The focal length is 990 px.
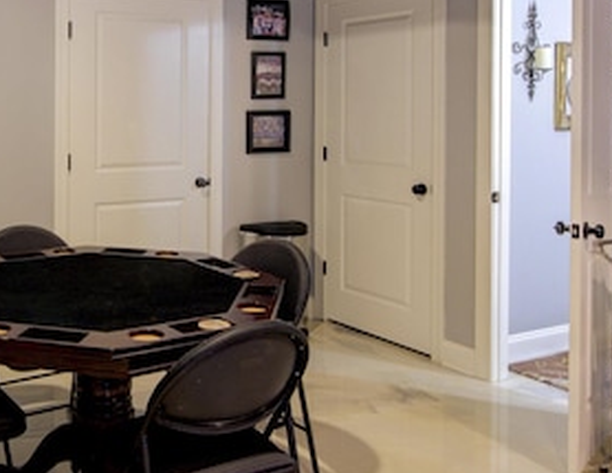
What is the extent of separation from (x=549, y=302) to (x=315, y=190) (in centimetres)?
170

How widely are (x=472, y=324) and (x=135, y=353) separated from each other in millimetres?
3170

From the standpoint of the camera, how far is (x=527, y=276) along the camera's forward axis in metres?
5.75

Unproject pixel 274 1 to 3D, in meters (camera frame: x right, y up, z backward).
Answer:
(-0.20, 1.44, -6.38)

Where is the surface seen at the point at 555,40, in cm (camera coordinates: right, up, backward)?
(140, 108, -577)

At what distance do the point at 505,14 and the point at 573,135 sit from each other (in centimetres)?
167

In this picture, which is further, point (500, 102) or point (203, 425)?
point (500, 102)

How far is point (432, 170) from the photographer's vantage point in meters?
5.66

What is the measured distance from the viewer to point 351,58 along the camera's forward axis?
6282mm

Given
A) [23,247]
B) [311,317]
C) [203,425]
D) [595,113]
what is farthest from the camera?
[311,317]

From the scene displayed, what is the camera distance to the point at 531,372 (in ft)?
18.0

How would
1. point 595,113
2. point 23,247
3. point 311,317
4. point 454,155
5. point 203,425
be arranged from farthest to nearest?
point 311,317 > point 454,155 > point 23,247 > point 595,113 > point 203,425

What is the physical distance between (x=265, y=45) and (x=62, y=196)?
1.65m

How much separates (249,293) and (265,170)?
3149 millimetres

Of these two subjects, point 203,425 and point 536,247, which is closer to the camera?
point 203,425

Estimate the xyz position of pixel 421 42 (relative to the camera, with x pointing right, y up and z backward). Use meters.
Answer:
(0.64, 1.06, -5.70)

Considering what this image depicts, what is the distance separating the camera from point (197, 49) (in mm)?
6107

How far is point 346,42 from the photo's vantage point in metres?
6.31

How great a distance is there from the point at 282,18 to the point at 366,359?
2.23m

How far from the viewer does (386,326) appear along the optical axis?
610 cm

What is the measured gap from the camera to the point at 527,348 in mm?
5772

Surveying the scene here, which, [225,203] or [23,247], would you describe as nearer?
[23,247]

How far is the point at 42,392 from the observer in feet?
16.4
